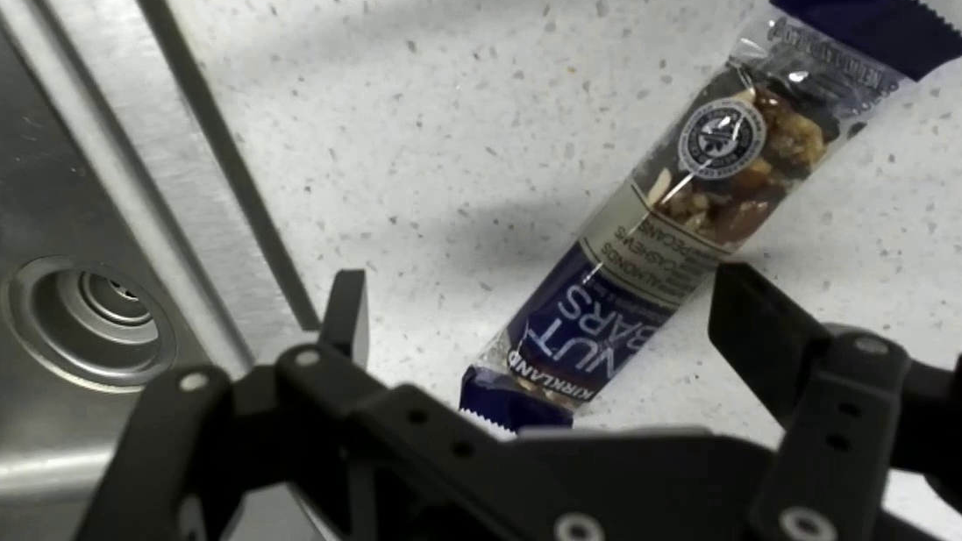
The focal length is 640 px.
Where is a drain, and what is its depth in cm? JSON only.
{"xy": [91, 327], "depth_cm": 44.7}
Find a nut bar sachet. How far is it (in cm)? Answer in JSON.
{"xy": [844, 42], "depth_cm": 14.3}
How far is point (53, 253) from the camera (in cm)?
39.0
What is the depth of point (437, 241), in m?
0.197
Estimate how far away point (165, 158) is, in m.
0.187
